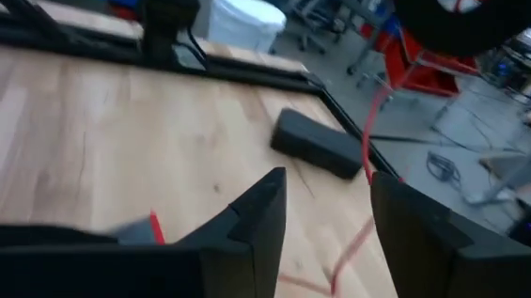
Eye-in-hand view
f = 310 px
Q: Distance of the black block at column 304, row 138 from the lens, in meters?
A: From the viewpoint of this photo, the black block at column 304, row 138 is 0.480 m away.
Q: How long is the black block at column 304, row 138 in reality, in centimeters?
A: Physically, the black block at column 304, row 138 is about 15.1 cm in length.
